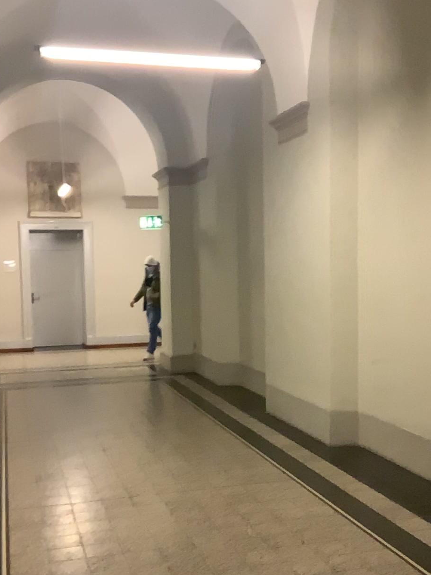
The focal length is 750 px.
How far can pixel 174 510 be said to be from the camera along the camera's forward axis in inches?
188

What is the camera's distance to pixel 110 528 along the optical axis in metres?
4.49

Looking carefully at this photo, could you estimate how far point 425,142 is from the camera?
4.74 m

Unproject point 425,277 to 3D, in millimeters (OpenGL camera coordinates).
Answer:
(1343, 67, -4809)

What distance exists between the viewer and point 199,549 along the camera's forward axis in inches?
162

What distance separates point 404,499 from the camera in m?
4.83

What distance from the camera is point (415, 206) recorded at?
4.85 metres

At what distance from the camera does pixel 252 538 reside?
426 cm

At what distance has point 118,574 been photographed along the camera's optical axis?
3.83 meters

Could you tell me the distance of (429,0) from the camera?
15.4 feet
